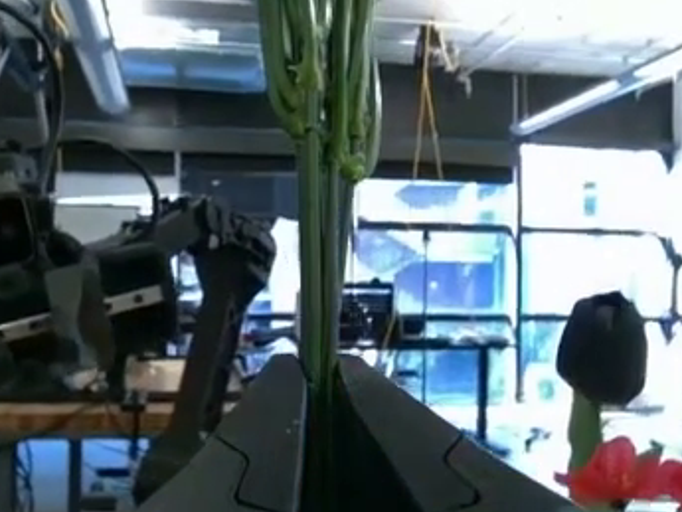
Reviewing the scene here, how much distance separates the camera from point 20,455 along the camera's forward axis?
1.526 metres

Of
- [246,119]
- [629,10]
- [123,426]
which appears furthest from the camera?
[246,119]

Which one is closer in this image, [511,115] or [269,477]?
[269,477]

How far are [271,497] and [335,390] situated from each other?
1.37 inches

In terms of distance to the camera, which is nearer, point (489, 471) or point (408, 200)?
point (489, 471)

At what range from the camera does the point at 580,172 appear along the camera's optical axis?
524.4 cm

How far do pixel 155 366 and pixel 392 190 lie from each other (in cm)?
333.3

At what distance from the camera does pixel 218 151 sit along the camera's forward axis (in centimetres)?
464.8

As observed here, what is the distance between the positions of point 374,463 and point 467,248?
5023 millimetres

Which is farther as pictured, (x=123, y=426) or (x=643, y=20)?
(x=643, y=20)

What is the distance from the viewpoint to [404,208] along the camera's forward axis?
4.948m

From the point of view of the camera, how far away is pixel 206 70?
4.427m

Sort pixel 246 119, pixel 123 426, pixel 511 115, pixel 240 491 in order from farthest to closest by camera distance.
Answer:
pixel 511 115, pixel 246 119, pixel 123 426, pixel 240 491

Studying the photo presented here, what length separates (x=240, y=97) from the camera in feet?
15.441

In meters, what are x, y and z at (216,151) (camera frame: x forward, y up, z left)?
(4.645, 0.761, 0.915)

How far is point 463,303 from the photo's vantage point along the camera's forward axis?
16.277 ft

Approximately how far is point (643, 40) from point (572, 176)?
3.767 ft

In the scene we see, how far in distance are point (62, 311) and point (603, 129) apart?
556.0cm

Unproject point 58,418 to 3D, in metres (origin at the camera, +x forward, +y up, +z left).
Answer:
(1.510, -0.400, 0.700)

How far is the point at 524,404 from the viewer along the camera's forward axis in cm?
494.3

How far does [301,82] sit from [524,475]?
0.219 ft

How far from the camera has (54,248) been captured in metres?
0.387

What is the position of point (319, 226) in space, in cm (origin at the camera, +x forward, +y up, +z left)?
(10.2, 0.5, 0.4)
